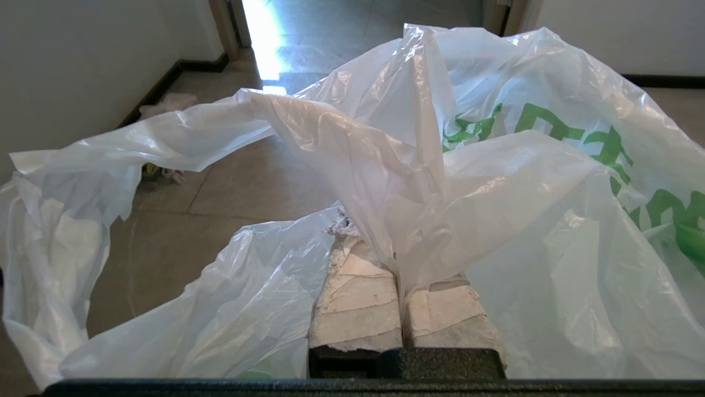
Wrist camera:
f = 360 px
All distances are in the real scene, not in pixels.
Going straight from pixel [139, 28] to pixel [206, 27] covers 0.253 m.
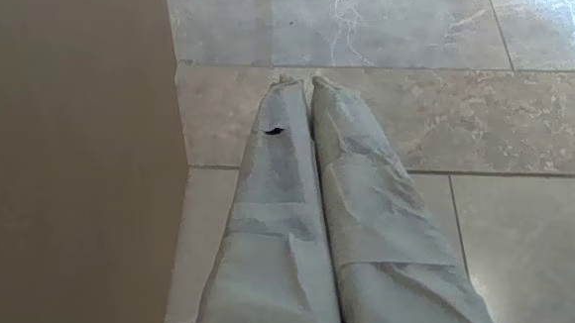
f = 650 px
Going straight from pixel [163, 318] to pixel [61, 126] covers 0.443 m.
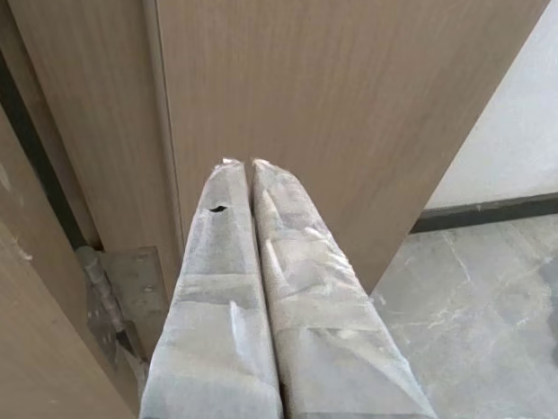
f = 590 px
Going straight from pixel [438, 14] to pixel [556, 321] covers 0.660 m.
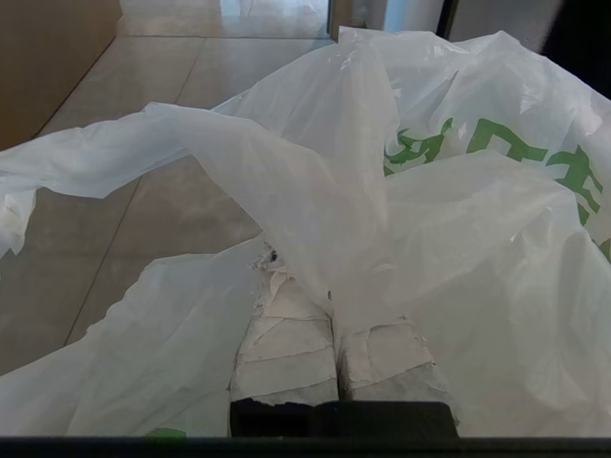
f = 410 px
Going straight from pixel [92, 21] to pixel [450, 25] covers 1.350 m.
